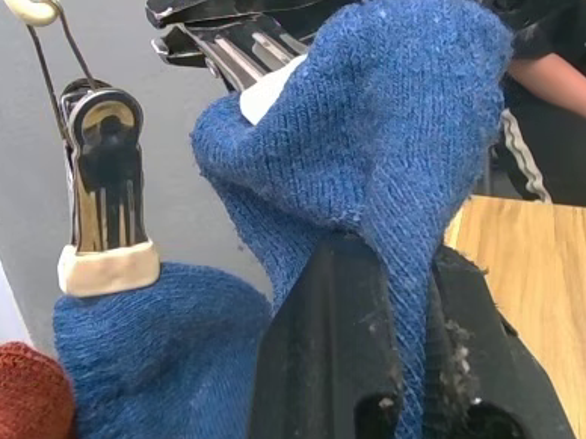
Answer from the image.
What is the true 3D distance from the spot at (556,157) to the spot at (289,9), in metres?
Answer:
0.872 metres
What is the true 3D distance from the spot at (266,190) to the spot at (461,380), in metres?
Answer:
0.044 metres
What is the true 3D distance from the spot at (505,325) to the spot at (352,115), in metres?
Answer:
0.036 metres
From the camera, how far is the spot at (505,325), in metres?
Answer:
0.076 metres
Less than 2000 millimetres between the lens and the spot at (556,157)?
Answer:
Yes
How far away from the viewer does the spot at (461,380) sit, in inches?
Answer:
2.5 inches
